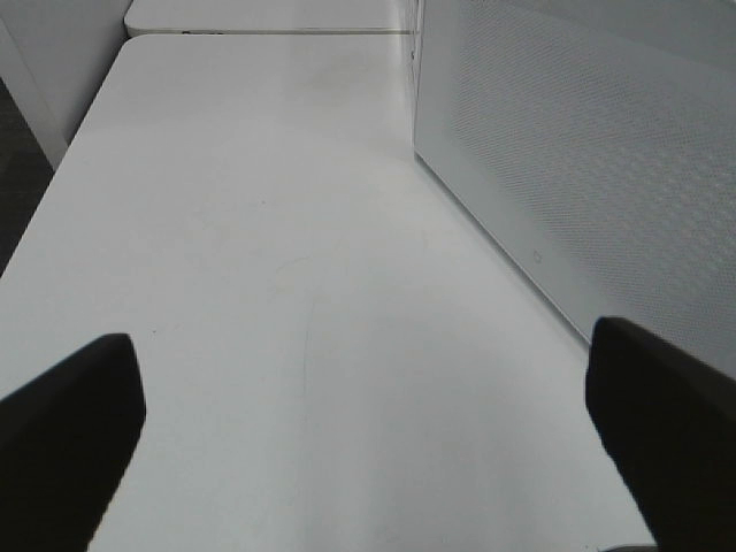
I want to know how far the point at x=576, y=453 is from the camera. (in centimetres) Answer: 36.2 cm.
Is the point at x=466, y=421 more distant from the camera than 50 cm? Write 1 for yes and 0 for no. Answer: 0
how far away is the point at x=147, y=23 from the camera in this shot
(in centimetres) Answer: 73.4 cm.
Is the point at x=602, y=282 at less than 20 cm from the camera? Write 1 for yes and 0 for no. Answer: 0
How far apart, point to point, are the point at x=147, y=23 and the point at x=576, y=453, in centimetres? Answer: 69.7 cm.
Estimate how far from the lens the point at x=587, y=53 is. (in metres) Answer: 0.319 m.
